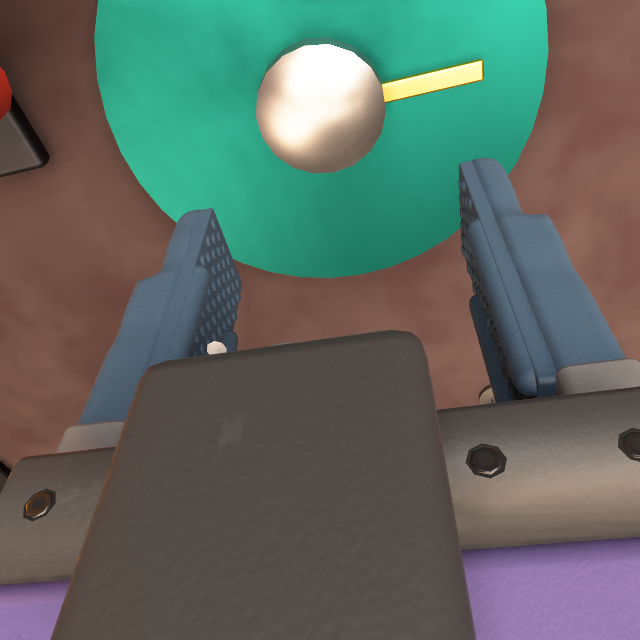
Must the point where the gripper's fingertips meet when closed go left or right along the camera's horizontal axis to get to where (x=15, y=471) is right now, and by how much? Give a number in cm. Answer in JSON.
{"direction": "left", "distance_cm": 5.2}

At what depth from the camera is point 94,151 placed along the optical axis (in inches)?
9.92

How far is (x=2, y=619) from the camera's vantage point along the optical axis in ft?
0.211

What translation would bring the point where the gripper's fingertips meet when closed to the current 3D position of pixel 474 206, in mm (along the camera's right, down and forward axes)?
(30, 0, -30)

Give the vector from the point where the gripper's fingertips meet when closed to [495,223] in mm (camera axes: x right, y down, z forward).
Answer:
(32, 5, -37)

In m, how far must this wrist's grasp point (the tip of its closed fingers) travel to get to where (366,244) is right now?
0.117

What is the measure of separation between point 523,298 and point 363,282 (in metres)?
0.203

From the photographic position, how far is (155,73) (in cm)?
21.7

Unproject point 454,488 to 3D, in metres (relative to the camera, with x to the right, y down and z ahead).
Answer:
(0.016, 0.020, 0.065)

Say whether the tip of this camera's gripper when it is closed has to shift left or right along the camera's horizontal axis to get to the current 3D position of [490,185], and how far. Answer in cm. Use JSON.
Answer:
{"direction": "right", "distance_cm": 3.4}

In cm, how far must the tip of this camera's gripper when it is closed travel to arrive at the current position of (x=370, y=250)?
12.0

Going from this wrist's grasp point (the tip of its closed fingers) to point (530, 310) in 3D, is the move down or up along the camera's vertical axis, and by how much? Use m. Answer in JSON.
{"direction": "down", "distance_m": 0.025}

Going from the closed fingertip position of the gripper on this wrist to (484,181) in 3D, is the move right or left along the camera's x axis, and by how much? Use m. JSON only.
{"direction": "right", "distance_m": 0.034}

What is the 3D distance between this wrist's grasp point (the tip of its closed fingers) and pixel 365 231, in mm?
113

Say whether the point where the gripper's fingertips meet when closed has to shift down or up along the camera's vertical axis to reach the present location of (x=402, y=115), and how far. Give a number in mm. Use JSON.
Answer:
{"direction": "up", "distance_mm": 59}

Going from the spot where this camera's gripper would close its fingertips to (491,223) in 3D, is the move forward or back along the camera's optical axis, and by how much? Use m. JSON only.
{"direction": "back", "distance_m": 0.037}

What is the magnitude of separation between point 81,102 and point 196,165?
0.055m

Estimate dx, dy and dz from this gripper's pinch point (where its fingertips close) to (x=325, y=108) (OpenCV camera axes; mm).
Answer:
(-4, -56, 56)

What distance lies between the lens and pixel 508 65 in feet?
0.702

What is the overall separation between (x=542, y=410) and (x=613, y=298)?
27.6 centimetres
